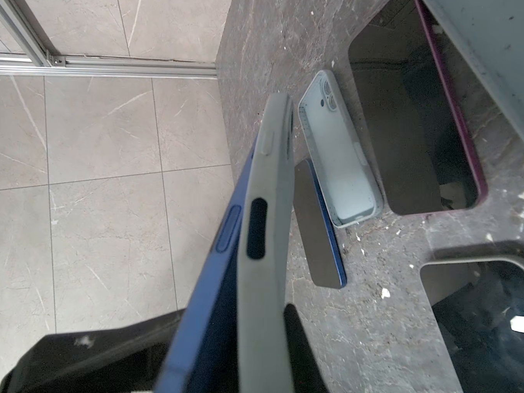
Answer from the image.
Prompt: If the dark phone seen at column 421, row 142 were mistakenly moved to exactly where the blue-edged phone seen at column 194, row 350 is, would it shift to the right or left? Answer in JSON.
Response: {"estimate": "left"}

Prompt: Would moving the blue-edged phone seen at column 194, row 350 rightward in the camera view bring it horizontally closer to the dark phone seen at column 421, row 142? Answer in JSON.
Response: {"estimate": "yes"}

